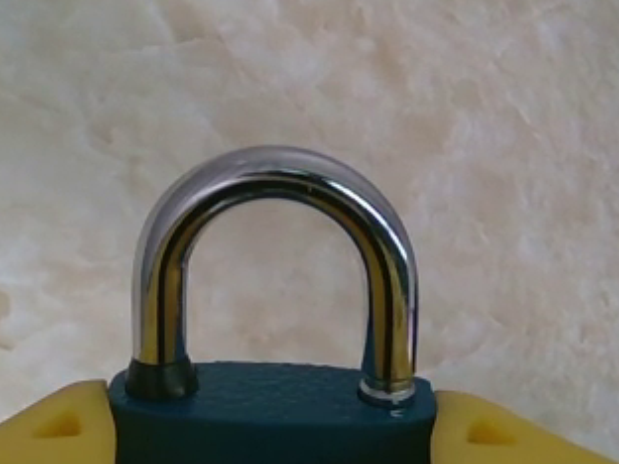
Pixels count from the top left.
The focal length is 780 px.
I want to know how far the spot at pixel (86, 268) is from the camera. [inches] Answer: About 14.6 inches
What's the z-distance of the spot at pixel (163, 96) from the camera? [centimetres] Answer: About 41.2 centimetres
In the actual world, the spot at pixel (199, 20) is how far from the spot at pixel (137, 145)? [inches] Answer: About 3.5 inches
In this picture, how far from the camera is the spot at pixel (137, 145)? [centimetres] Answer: About 39.8 centimetres
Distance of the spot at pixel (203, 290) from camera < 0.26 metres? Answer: No
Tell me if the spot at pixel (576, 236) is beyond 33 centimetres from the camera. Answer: Yes
